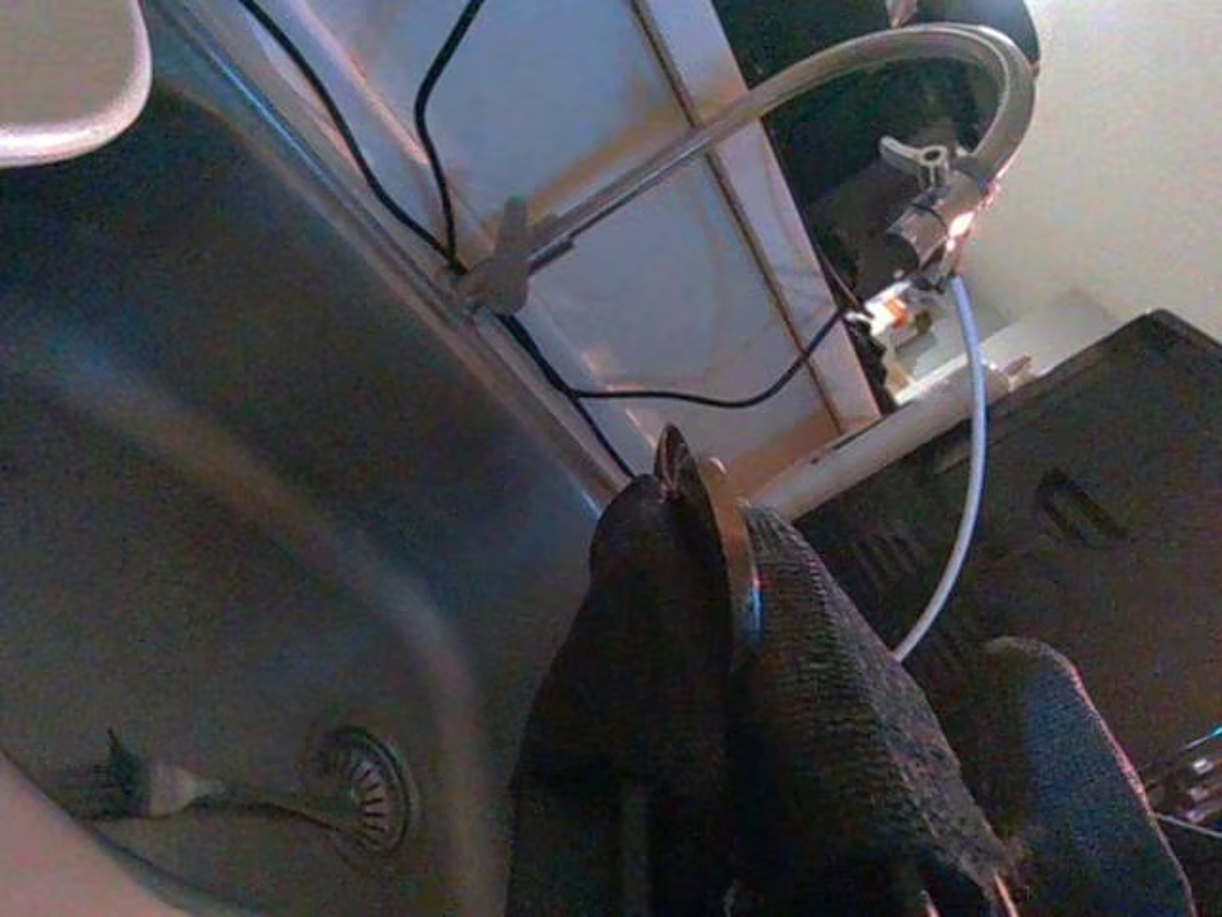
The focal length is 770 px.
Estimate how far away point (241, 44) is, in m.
0.41
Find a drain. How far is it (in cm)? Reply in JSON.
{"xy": [358, 763], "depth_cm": 50.4}
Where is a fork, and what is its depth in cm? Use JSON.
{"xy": [125, 788], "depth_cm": 35.5}
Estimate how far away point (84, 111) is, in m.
0.14
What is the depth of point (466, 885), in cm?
51.0
